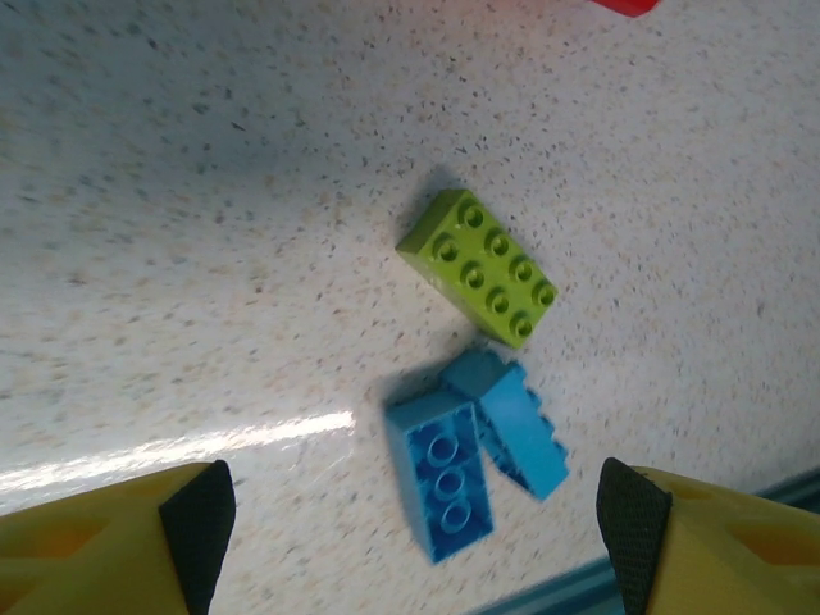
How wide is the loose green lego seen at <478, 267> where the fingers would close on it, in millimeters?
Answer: About 34 millimeters, judging by the image.
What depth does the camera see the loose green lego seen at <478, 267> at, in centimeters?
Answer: Approximately 18.6 centimeters.
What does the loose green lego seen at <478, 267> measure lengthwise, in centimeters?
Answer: Maybe 6.6 centimeters.
